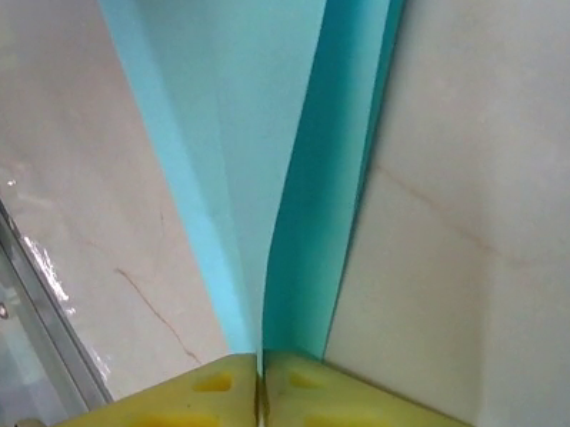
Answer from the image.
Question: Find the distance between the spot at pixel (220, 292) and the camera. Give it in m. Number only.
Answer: 0.108

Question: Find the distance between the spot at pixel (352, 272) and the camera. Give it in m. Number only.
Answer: 0.078

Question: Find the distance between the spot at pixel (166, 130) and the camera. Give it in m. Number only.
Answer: 0.106

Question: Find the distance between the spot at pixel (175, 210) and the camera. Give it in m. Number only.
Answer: 0.114

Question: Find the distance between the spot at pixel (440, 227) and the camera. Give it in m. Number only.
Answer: 0.064

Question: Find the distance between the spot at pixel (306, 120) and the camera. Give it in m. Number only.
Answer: 0.073

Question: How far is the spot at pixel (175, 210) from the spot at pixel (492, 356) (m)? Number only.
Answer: 0.069

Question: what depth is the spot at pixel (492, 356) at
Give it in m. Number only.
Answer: 0.064

